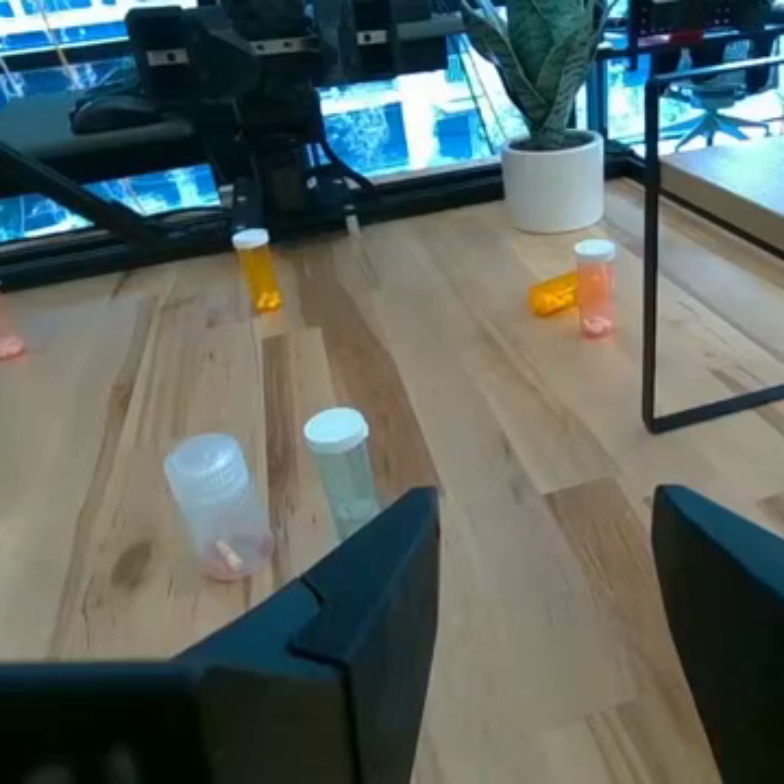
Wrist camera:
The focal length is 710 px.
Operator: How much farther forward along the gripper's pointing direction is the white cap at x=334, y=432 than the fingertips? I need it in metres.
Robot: 0.191
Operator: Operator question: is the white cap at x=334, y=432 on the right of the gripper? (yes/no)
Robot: No
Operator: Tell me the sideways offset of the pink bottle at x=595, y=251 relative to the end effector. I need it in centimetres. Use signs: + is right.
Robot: 5.6
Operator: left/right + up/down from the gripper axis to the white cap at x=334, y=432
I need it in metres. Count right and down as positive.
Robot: [-0.080, 0.071]
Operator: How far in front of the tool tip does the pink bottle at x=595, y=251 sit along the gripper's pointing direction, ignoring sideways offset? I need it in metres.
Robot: 0.364
